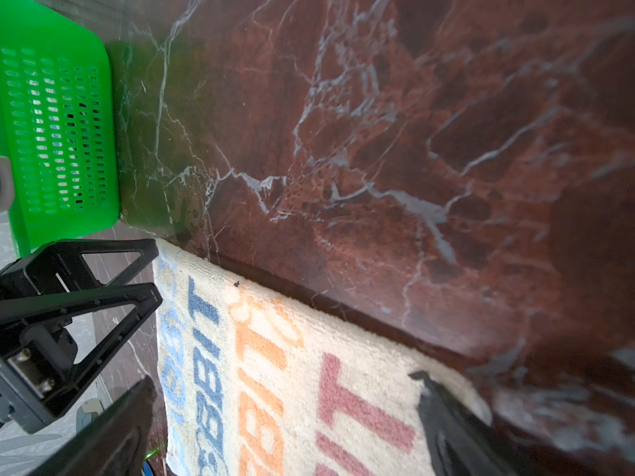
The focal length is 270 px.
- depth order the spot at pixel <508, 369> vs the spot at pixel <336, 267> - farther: spot at pixel <336, 267>
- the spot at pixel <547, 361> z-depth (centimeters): 8.2
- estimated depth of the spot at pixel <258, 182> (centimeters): 14.3
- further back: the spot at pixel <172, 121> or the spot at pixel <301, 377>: spot at pixel <172, 121>
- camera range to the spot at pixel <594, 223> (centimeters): 7.3
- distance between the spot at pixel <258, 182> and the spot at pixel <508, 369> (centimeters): 12.3
